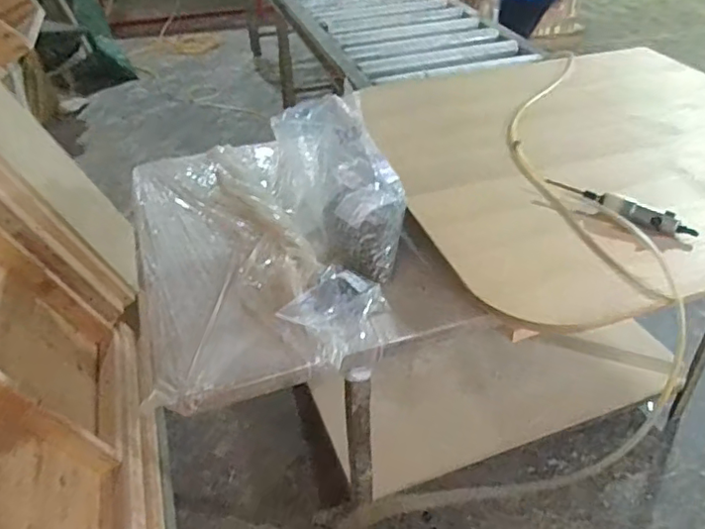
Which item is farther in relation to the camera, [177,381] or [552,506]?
[552,506]

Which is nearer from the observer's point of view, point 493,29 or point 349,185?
point 349,185

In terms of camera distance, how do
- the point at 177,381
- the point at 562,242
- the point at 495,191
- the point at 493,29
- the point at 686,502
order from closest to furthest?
the point at 177,381
the point at 562,242
the point at 495,191
the point at 686,502
the point at 493,29

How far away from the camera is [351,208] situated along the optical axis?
3.570 ft

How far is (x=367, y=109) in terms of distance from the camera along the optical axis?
1450mm

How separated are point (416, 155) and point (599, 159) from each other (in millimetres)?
417

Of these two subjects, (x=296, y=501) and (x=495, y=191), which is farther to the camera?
(x=296, y=501)

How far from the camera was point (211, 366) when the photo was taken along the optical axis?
0.946 metres

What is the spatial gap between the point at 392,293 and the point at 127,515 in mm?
745

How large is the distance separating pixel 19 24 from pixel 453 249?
1.177m

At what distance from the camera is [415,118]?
4.686 feet

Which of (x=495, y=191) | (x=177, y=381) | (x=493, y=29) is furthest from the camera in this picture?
(x=493, y=29)

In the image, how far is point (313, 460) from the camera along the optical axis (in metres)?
1.583

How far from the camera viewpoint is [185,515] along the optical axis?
158.5cm

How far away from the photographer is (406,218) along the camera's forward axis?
1144 millimetres

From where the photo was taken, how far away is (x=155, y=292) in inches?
43.26

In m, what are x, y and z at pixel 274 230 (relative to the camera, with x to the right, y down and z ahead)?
(-0.156, -0.069, 1.198)

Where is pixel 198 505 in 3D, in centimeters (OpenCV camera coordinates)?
(-41.1, 64.4, 159.3)

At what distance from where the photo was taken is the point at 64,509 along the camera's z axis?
117.8 cm

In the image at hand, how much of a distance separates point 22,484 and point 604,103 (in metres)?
1.559

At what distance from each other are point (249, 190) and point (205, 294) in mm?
360

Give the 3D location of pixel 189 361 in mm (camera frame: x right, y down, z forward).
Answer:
(-264, 157, 970)

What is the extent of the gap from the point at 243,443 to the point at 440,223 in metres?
0.906
